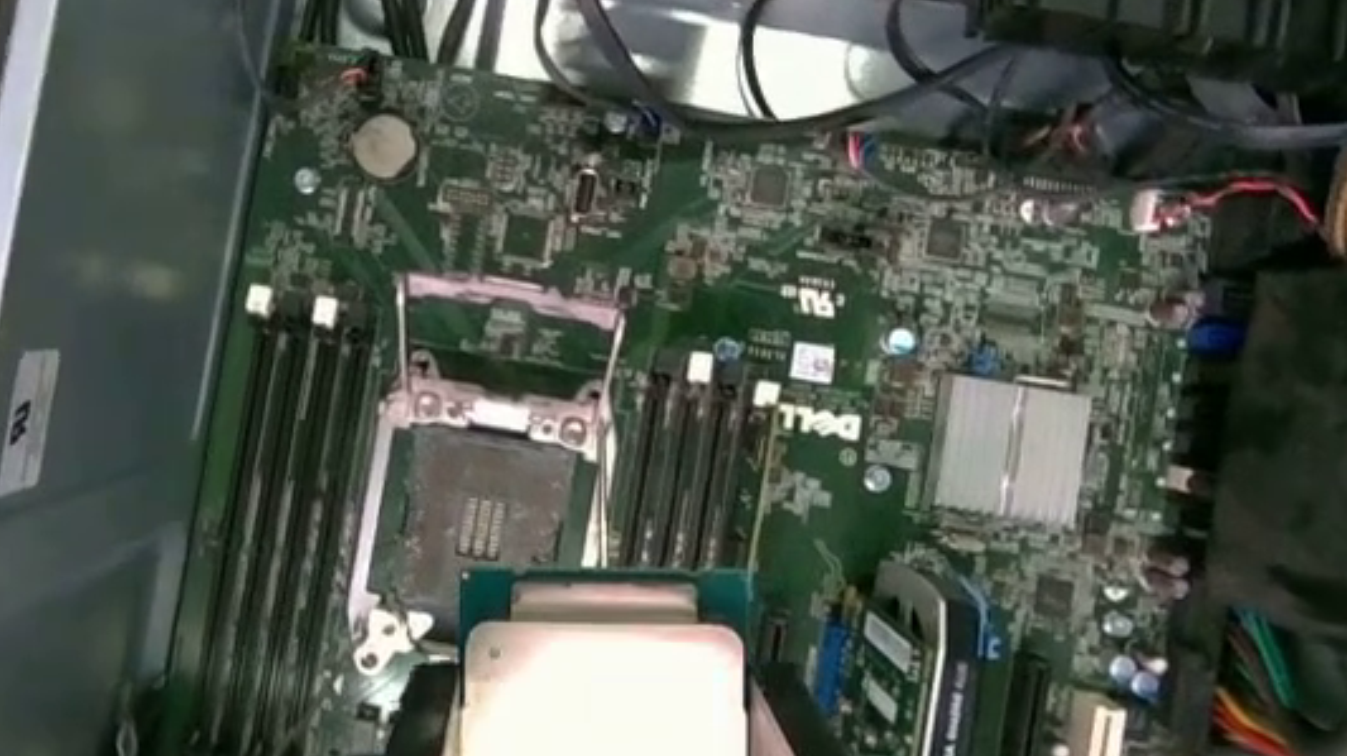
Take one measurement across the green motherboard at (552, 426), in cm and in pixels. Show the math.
True span ≈ 30.2 cm
Edges: (213, 410), (1162, 455)
Span in pixels = √((1162 − 213)² + (455 − 410)²) = 950 px
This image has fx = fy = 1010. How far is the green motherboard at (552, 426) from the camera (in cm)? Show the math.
Distance = focal length × true span ÷ span in pixels = 1010 × 30.2 ÷ 950 = 32.1 cm
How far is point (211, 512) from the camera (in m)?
0.318
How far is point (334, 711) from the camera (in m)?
0.315
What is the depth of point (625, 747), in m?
0.150
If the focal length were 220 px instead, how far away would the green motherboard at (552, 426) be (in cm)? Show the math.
Distance = focal length × true span ÷ span in pixels = 220 × 30.2 ÷ 950 = 7.0 cm
